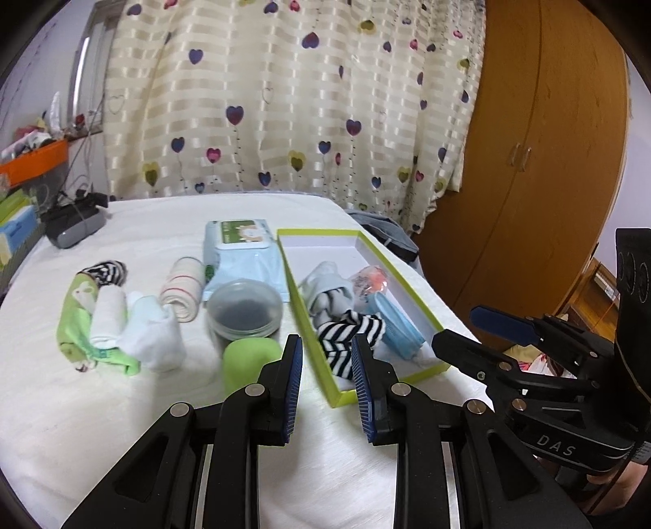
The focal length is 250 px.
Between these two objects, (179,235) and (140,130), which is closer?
(179,235)

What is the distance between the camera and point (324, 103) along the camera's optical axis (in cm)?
65.4

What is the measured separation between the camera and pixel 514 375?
0.086 metres

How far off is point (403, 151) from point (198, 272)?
0.933 metres

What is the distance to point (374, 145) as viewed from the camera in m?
0.838

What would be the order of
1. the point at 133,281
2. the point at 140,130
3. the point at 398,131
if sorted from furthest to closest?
1. the point at 398,131
2. the point at 140,130
3. the point at 133,281

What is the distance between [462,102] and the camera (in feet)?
2.374

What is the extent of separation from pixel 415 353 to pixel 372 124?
834 millimetres

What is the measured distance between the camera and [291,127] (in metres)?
0.693

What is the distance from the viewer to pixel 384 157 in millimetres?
885

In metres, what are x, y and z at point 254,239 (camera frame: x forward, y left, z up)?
(0.280, 0.081, 0.042)

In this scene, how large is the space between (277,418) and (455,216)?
3.693 feet

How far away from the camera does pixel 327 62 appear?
55.9 centimetres

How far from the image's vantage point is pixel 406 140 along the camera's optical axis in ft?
2.840

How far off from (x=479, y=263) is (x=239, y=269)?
3.203 feet

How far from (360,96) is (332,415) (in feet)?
3.063

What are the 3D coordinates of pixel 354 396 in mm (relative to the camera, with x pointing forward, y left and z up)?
(201, -26, -105)

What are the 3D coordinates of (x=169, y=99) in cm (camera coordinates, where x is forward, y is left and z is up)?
(44.9, 41.5, 47.3)

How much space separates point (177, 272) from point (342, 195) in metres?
0.823

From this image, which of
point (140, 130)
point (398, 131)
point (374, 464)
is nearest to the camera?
point (374, 464)

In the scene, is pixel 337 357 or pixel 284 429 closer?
pixel 284 429

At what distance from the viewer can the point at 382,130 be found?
2.657 feet
